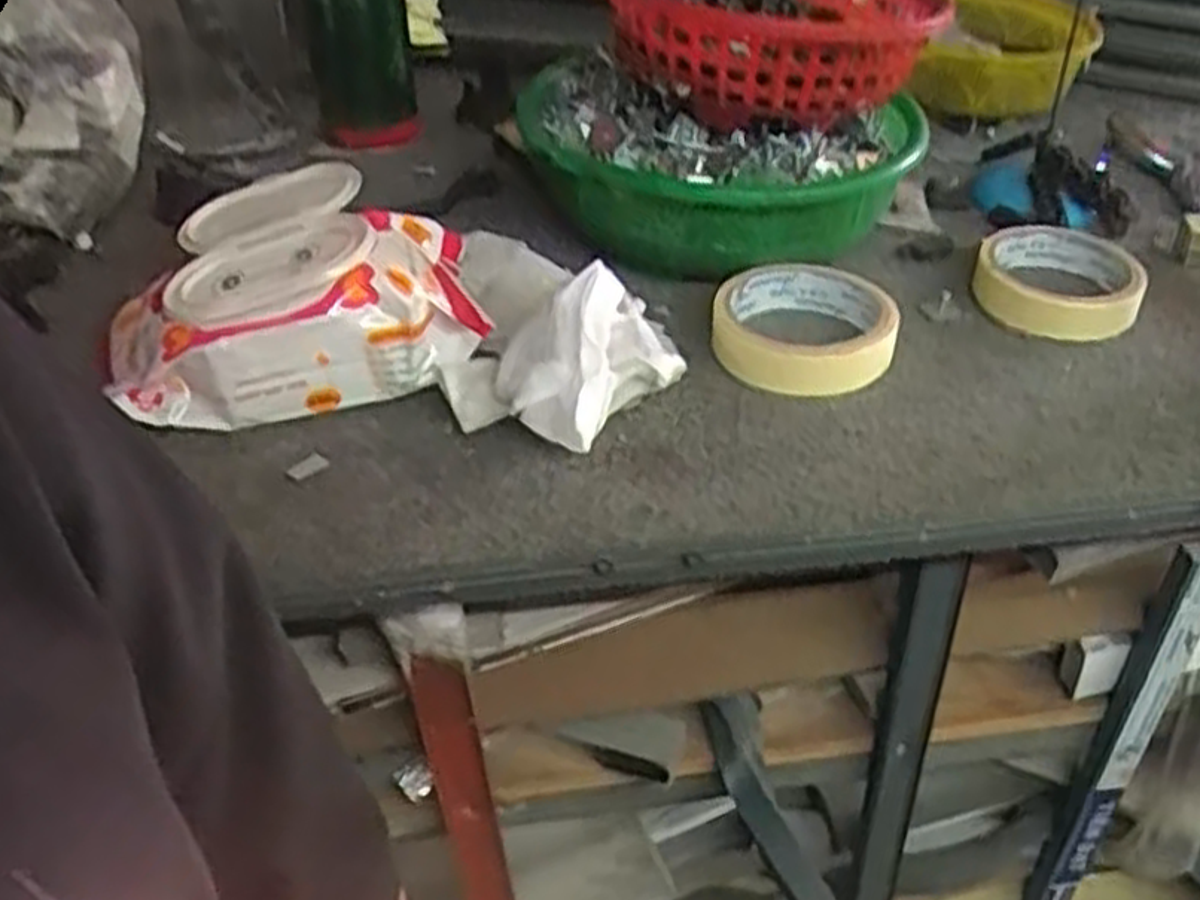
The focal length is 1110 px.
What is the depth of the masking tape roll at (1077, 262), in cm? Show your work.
Edge pixels: (973, 266), (1142, 303)
Real size ≈ 9.7 cm
Size in the image = √((1142 - 973)² + (303 - 266)²) = 173 px
Depth = focal length × real size / size in the image = 1110 × 9.7 / 173 = 62.2 cm
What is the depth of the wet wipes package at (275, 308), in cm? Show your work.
Edge pixels: (104, 390), (487, 312)
Real size ≈ 17.8 cm
Size in the image = √((487 - 104)² + (390 - 312)²) = 391 px
Depth = focal length × real size / size in the image = 1110 × 17.8 / 391 = 50.5 cm
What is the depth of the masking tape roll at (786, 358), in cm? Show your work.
Edge pixels: (711, 329), (900, 329)
Real size ≈ 9.7 cm
Size in the image = 900 - 711 = 189 px
Depth = focal length × real size / size in the image = 1110 × 9.7 / 189 = 57.0 cm
